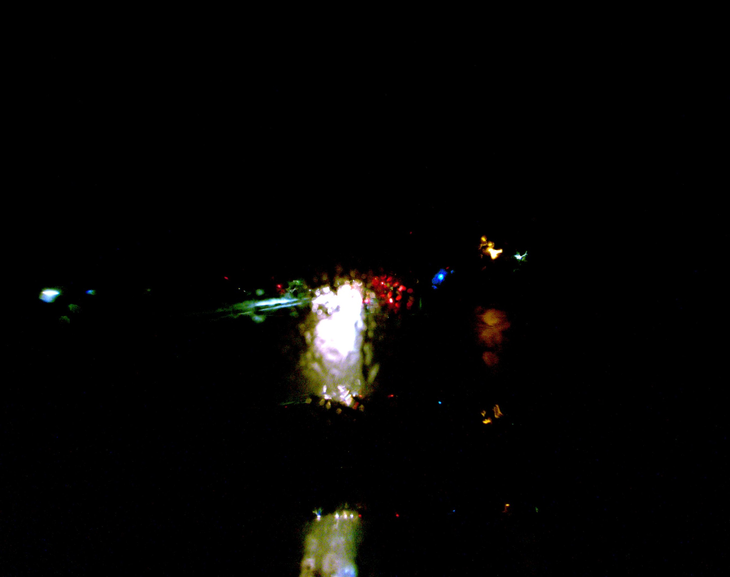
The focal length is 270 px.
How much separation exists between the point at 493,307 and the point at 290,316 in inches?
596

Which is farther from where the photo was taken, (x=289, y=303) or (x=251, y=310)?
(x=289, y=303)

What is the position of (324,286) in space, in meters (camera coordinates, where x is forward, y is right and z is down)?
(21.03, -3.55, -0.03)

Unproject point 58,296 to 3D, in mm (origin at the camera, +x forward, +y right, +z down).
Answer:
(33509, -38194, 1144)

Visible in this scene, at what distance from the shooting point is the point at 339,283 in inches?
843

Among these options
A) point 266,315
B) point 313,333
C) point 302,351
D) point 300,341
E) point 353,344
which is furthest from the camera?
point 266,315

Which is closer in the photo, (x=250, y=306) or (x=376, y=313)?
(x=376, y=313)

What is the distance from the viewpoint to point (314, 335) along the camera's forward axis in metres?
8.78

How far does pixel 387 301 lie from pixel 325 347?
5.57 m

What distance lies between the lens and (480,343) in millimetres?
7213

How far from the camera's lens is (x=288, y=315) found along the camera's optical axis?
16088 mm

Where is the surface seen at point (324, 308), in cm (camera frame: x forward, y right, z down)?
(2119, -354, 165)

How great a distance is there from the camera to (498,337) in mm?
8040

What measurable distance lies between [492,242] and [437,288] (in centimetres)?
2667

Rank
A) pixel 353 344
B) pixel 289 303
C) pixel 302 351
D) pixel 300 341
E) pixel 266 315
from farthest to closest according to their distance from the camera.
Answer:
1. pixel 289 303
2. pixel 266 315
3. pixel 300 341
4. pixel 353 344
5. pixel 302 351

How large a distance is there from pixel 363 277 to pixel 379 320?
81.5 inches

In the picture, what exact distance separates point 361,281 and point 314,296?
9776 mm

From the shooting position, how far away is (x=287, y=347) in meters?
7.16

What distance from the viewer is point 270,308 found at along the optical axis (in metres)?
21.2

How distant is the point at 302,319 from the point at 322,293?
7584mm

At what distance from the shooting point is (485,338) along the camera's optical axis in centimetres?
797

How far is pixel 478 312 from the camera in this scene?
17072 mm
